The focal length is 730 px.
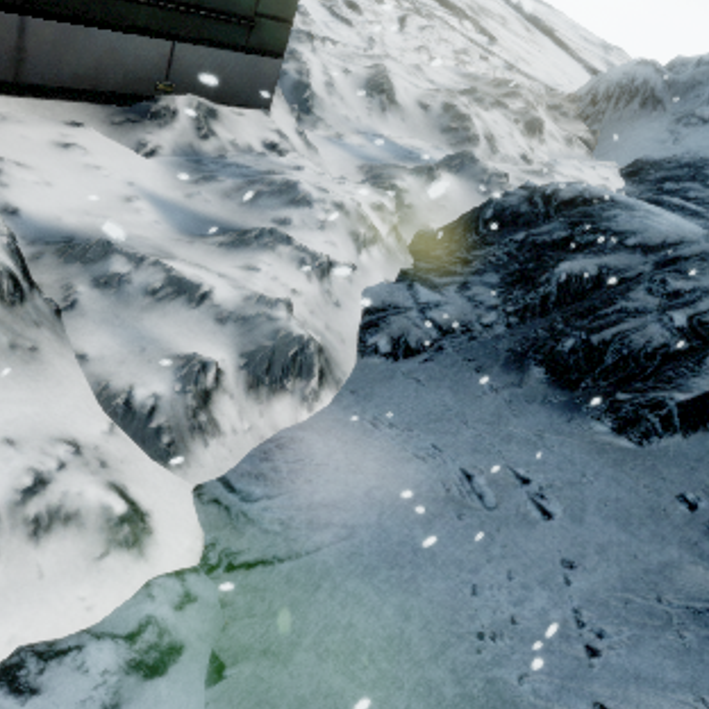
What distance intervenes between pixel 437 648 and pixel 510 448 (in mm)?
2047

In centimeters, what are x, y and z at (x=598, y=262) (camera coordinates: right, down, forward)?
(278, -105, 812)

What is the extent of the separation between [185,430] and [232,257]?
2.05m

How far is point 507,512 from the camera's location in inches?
209

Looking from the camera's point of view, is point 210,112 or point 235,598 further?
point 210,112

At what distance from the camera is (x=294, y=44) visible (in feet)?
43.1

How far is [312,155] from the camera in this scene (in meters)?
10.4

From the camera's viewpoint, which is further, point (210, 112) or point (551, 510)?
point (210, 112)

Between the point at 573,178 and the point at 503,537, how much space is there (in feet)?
40.3

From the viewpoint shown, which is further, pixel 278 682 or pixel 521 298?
pixel 521 298

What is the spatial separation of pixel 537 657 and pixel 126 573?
97.3 inches

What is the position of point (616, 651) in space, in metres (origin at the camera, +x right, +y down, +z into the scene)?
(1.59, 1.79, 4.41)

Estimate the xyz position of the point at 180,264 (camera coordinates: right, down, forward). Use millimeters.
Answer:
(-1471, -775, 6224)

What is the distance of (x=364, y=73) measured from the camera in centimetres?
1375

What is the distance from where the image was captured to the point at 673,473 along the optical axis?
580cm

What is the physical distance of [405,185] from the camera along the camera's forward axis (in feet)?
33.9

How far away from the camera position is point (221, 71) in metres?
9.30

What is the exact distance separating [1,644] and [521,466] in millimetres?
3709

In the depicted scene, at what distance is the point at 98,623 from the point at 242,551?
95 cm

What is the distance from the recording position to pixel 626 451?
598 centimetres

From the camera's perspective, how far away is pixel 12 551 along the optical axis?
4.06 metres

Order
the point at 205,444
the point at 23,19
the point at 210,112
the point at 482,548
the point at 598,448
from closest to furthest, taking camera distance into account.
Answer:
the point at 482,548 < the point at 205,444 < the point at 598,448 < the point at 23,19 < the point at 210,112

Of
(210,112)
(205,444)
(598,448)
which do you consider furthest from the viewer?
(210,112)
